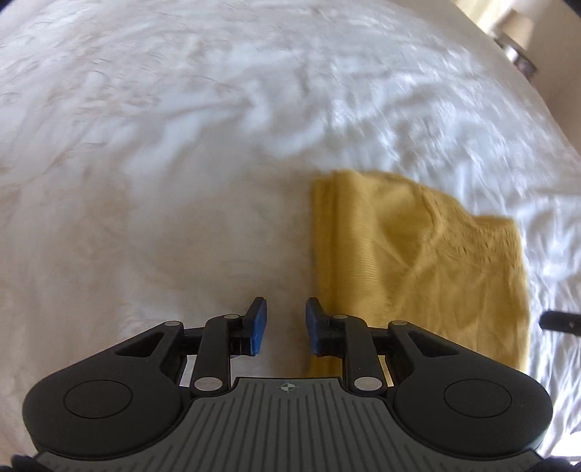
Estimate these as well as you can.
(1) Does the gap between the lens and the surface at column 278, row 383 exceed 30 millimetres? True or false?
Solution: true
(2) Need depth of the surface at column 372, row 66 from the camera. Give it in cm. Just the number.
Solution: 29.2
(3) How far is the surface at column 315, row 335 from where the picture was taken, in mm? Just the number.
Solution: 97
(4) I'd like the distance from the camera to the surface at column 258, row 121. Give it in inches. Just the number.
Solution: 8.2
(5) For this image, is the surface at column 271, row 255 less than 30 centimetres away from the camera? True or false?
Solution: true
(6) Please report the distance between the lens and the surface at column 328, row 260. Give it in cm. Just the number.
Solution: 16.6
